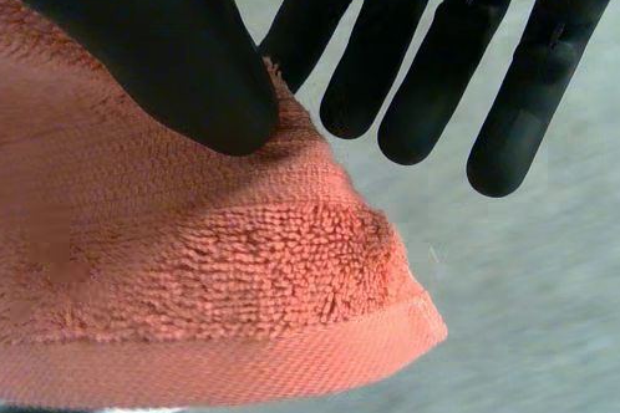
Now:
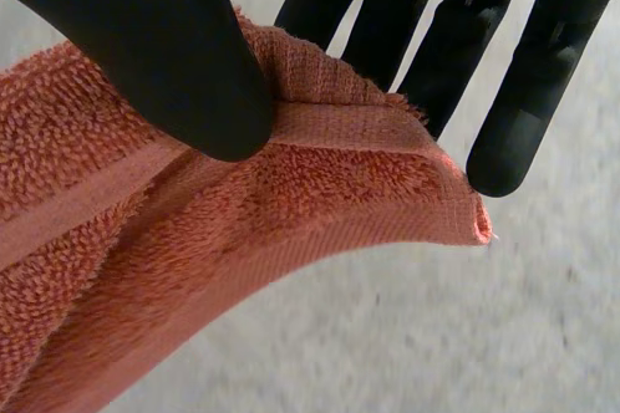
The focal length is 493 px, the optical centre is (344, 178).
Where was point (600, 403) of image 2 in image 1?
[566, 238]
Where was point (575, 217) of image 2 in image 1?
[603, 77]
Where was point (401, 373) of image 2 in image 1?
[403, 174]
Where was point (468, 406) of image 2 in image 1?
[452, 212]
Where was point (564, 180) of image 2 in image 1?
[604, 40]
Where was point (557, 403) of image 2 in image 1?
[528, 228]
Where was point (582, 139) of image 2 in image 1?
out of view
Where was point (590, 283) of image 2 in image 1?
[595, 139]
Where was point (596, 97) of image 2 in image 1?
out of view
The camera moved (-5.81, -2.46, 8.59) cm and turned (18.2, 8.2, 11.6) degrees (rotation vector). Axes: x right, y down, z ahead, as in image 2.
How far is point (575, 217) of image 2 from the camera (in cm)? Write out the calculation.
Same point in image 1: (603, 77)
Lens distortion: small
With the camera's turn undone = (603, 77) rotated by (-18.2, -8.2, -11.6) degrees = (505, 197)
Disparity in x = 505 - 575 = -70 px
Pixels from centre = 505 - 344 = 161 px
Depth = (focal length * move right - pixels from centre * move ahead) / disparity = (493 * (-5.81) - 161 * 8.59) / (-70) = (-2864.33 - 1382.99) / (-70) = -4247.32 / (-70) = 60.7 cm
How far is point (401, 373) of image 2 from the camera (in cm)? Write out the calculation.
Same point in image 1: (403, 174)
Lens distortion: small
With the camera's turn undone = (403, 174) rotated by (-18.2, -8.2, -11.6) degrees = (347, 329)
Disparity in x = 347 - 401 = -54 px
Pixels from centre = 347 - 344 = 3 px
Depth = (focal length * move right - pixels from centre * move ahead) / disparity = (493 * (-5.81) - 3 * 8.59) / (-54) = (-2864.33 - 25.77) / (-54) = -2890.1 / (-54) = 53.5 cm
